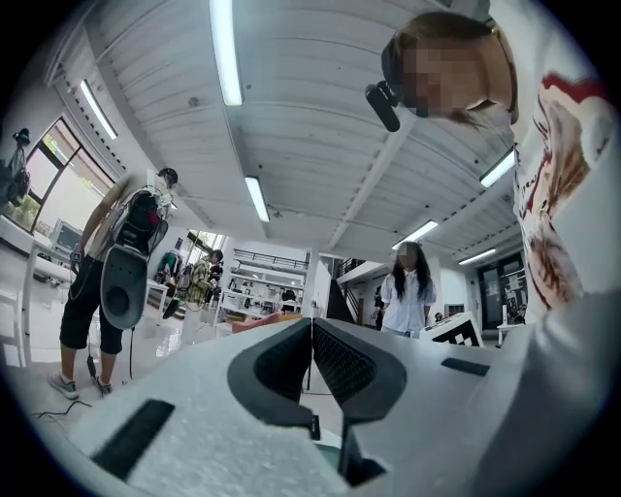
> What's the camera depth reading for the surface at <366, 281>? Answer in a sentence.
Its depth is about 6.25 metres.
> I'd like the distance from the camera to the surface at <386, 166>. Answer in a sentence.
I'd estimate 1.56 metres.
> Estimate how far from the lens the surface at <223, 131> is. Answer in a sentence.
It's roughly 1.52 metres from the lens.
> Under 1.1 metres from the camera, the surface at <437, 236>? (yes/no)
no
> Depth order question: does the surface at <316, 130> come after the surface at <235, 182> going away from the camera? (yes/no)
no
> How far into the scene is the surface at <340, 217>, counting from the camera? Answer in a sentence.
That's 3.11 metres.
